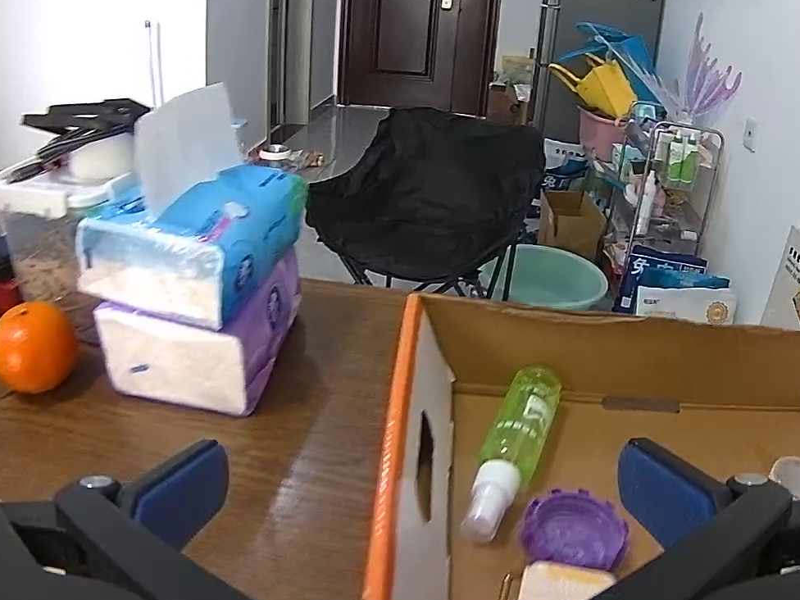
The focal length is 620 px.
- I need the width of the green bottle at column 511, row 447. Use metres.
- The green bottle at column 511, row 447: about 0.031 m.
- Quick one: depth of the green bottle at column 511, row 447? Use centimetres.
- 31.9 cm, roughly.
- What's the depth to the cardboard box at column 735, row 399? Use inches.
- 15.7 in from the camera.
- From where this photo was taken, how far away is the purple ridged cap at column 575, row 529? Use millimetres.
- Maybe 280 mm.
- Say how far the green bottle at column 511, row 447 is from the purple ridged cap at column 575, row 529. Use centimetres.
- Around 5.9 cm, point to point.
